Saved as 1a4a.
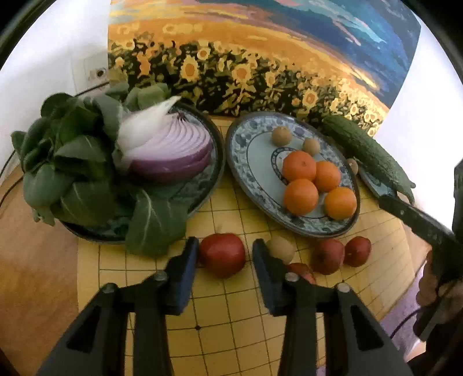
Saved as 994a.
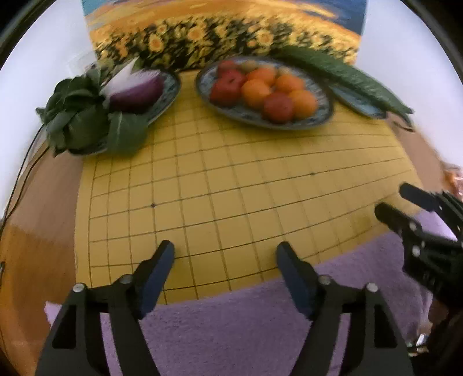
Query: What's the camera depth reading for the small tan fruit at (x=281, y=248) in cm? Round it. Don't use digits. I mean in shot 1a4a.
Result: Twelve centimetres
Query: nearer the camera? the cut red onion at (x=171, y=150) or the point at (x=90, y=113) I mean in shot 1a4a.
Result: The point at (x=90, y=113)
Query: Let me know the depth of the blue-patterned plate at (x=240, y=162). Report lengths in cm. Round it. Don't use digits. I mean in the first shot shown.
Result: Seventeen centimetres
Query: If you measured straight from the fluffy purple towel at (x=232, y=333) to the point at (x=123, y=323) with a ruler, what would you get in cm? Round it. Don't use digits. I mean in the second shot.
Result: Eight centimetres
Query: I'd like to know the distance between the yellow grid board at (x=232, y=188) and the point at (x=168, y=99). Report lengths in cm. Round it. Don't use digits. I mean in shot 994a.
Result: Thirteen centimetres
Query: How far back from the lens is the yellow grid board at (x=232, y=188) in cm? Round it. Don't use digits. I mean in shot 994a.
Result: Fourteen centimetres
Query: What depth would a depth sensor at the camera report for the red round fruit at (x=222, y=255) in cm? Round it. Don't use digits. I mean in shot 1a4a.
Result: Ten centimetres
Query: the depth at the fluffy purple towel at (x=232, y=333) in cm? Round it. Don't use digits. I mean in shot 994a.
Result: Nine centimetres
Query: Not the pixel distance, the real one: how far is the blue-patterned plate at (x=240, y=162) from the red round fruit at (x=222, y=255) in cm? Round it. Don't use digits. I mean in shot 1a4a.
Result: Nine centimetres
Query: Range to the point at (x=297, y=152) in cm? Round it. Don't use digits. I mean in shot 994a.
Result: Sixteen centimetres
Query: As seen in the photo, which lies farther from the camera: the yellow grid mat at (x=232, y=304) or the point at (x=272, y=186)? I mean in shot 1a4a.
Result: The point at (x=272, y=186)
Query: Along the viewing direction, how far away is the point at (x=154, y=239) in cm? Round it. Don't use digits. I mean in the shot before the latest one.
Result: Ten centimetres
